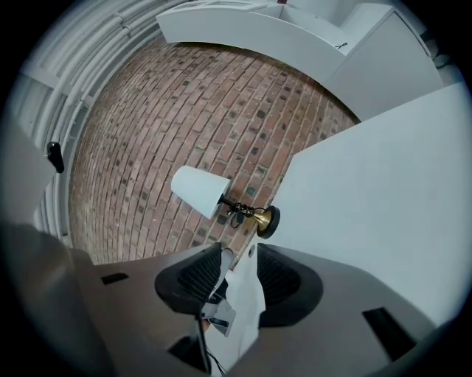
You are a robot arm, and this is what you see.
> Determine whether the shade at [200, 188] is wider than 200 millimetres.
No.
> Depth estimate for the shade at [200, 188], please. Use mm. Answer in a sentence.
In this image, the depth of the shade at [200, 188] is roughly 335 millimetres.
